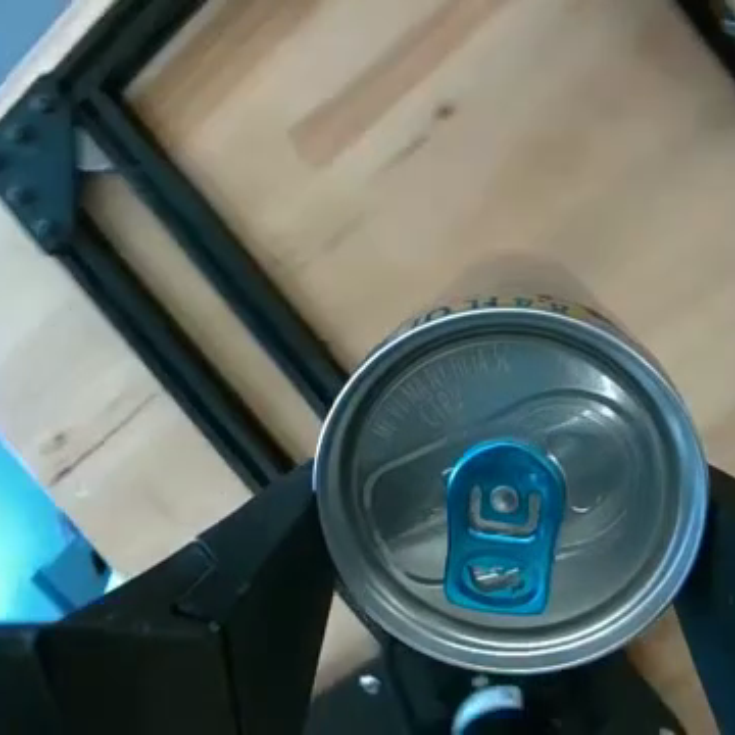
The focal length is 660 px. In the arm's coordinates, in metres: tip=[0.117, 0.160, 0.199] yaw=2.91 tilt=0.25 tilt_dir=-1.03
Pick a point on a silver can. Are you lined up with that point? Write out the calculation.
Silver can: pixel (507, 501)
Going straight down, the gripper lands at: (496, 488)
Error right in the picture ≈ 0.003 m
Error up in the picture ≈ 0.008 m
Picture right, in the arm's axes = (cos(yaw), sin(yaw)) = (cos(2.91), sin(2.91)) = (-0.973, 0.230)
Picture up, in the arm's axes = (-sin(yaw), cos(yaw)) = (-0.230, -0.973)
Move = error right × picture right + error up × picture up = 0.003 × (-0.973, 0.230) + 0.008 × (-0.230, -0.973) = (-0.005, -0.007) m
Goal = tip + move = (0.117, 0.160) + (-0.005, -0.007) = (0.112, 0.153) m
Distance to move = √((-0.005)² + (-0.007)²) = 0.009 m
Lined up (within 0.02 m)? 0.009 < 0.02, so yes
